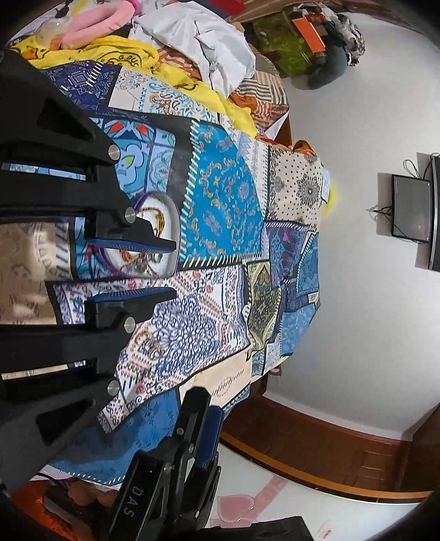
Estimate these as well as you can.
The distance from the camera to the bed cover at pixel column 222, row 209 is 32.2 centimeters.
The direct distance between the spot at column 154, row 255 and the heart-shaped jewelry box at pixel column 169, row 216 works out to 4.7 centimeters.
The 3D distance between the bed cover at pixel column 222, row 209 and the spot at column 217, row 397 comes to 36.9 centimeters.
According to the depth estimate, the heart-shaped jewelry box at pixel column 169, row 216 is 22.7 centimeters from the camera.
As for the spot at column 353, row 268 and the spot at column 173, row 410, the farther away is the spot at column 353, row 268.
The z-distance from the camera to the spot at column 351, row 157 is 103.3 centimeters.
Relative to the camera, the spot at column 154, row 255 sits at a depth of 22.7 centimeters.
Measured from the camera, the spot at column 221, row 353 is 32.4 centimeters away.
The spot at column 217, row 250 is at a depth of 32.5 centimeters.
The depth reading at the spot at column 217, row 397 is 38.1 centimeters.
